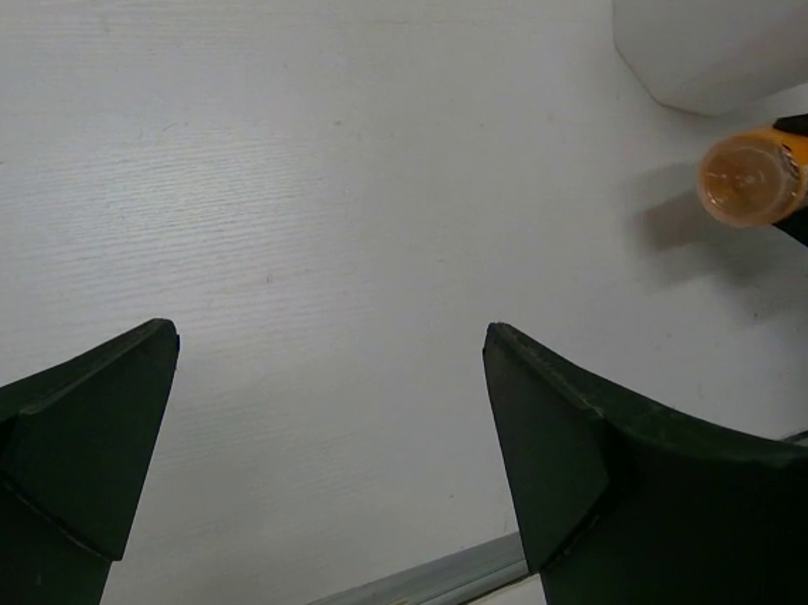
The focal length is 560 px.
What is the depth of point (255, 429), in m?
0.34
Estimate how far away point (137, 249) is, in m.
0.34
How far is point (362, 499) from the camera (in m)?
0.35
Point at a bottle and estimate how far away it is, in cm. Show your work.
Position in the image: (756, 173)
Opposite edges: (754, 130), (754, 225)
Size in the image = 225 - 130 = 95 px
Physical size ≈ 6.4 cm
Depth = focal length * physical size / size in the image = 560 * 6.4 / 95 = 37.7 cm
